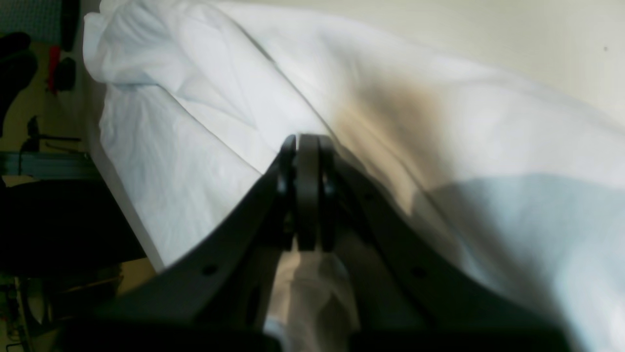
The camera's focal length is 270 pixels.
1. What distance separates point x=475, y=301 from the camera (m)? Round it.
0.05 m.
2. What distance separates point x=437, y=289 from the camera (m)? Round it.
0.05 m.
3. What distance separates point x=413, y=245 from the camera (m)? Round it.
0.07 m.
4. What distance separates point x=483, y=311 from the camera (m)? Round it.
0.05 m.
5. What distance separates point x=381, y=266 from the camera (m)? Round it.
0.06 m.
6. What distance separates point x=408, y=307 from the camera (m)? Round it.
0.05 m.
